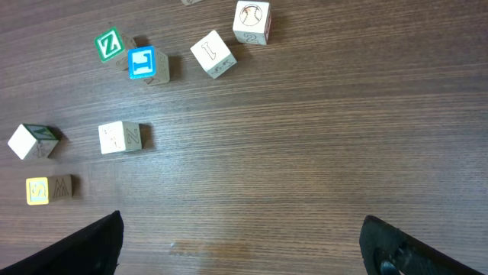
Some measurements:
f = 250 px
The forward offset of the white cube @ (210, 50) from the gripper's fingertips along the tool axis is 17.4 cm.
Lining the jaws up with the white cube @ (210, 50) requires a translation of 3.0 cm left and 4.8 cm up.
The TCP must translate sideways to align with the yellow cube @ (48, 189), by 21.3 cm left.
Measured against the claw, the pale wooden cube @ (33, 141) lies left.
